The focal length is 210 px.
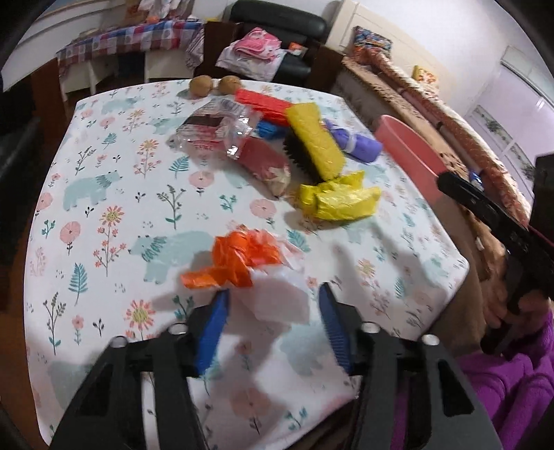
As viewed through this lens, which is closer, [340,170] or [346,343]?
[346,343]

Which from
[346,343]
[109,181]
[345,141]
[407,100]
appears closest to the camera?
[346,343]

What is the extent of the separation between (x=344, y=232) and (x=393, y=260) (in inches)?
2.59

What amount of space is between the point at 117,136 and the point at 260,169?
182mm

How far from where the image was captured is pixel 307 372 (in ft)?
0.404

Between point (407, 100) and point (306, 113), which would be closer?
point (306, 113)

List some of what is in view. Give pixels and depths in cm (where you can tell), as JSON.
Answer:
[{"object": "orange-and-white crumpled wrapper", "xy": [242, 263], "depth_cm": 10.9}, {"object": "red packet", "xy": [267, 163], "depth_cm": 19.2}, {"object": "clear wrapper", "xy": [215, 128]}, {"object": "flowered table", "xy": [104, 194], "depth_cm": 14.4}]

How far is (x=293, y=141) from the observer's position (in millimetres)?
186

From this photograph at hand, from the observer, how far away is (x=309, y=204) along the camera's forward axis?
0.623 ft

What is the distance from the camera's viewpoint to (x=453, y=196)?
0.441 ft

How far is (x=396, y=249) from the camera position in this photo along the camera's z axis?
0.694ft

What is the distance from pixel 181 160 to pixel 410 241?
0.276m

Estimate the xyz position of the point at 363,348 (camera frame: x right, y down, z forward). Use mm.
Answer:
(34, 44, 69)

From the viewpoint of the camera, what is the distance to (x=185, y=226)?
155 millimetres

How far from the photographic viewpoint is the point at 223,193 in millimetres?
182

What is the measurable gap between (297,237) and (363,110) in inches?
43.58

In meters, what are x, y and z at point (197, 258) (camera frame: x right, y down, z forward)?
(-0.055, 0.017, 0.145)

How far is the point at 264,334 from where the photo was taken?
0.131 meters
